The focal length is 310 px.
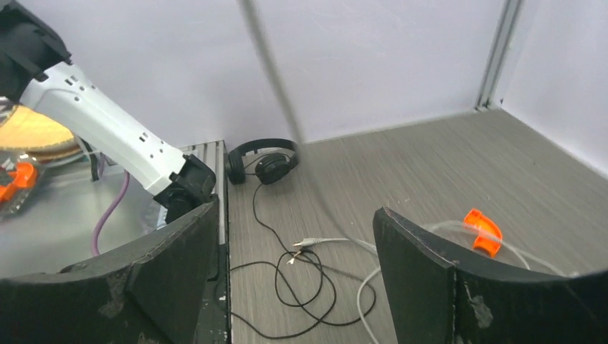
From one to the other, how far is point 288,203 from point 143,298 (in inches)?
20.61

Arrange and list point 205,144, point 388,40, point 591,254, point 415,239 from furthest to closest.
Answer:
point 205,144
point 388,40
point 591,254
point 415,239

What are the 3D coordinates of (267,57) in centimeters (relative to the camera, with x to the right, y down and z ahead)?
(-7.2, -26.1, 68.5)

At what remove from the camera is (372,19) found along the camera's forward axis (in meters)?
0.687

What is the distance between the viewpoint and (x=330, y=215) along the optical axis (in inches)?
22.38

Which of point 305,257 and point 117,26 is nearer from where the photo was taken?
point 305,257

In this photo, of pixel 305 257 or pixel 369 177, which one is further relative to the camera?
pixel 369 177

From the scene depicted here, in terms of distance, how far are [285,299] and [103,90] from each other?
591mm

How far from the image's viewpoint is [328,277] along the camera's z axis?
0.468 metres

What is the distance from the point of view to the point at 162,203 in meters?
0.453

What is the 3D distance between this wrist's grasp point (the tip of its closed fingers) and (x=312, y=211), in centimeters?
43.3

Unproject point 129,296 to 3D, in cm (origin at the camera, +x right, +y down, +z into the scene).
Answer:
(-4.1, 2.9, 7.4)

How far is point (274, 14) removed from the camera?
0.643 meters

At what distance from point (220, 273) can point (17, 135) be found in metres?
0.660

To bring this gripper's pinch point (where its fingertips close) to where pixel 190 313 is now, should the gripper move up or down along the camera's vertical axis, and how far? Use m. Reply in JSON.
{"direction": "down", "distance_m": 0.034}

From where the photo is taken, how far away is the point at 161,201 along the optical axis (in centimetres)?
45.1

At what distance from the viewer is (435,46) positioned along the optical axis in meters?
0.753

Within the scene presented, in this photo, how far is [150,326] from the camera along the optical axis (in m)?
0.085

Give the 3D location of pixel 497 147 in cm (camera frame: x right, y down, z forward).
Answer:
(43.3, -6.3, 67.4)

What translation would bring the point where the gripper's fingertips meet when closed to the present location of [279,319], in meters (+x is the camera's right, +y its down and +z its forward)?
(-0.026, 0.181, 0.277)

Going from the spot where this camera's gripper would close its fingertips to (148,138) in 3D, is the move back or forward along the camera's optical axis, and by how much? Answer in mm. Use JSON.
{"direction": "forward", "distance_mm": 279}

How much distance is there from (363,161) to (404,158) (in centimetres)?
9.0

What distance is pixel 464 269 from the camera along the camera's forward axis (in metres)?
0.073

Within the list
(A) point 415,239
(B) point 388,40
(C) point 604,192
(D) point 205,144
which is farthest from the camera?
(D) point 205,144

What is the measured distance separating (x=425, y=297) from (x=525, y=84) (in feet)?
2.822

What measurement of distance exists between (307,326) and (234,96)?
0.533 m

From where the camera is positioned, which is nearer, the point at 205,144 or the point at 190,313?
the point at 190,313
